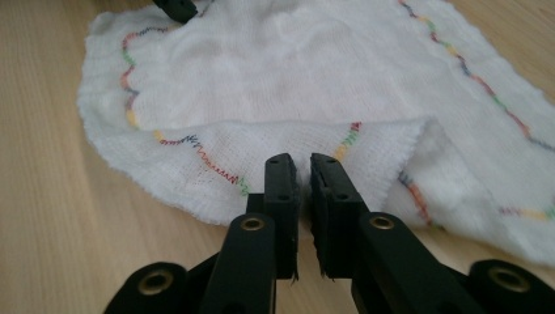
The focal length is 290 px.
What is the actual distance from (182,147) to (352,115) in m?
0.103

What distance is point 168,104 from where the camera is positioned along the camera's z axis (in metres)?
0.163

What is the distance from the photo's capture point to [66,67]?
0.198 metres

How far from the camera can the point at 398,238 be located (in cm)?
6.2

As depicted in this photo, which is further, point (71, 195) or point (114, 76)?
point (114, 76)

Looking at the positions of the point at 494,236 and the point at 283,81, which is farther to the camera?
the point at 283,81

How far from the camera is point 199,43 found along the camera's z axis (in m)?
0.196

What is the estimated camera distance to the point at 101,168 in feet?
0.533

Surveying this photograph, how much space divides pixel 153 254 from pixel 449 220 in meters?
0.134

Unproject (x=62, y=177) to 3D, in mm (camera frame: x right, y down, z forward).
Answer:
(-122, 12, 160)

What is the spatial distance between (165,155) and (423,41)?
194 millimetres

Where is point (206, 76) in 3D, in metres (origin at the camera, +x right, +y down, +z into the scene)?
(-0.043, -0.049, 0.174)

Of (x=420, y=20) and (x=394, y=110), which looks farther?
(x=420, y=20)

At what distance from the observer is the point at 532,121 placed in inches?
6.93

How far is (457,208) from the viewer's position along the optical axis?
0.346 feet

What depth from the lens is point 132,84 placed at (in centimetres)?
17.5

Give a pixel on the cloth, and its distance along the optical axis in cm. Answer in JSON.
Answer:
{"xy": [275, 72], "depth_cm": 18.9}

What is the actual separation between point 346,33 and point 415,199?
0.151 m
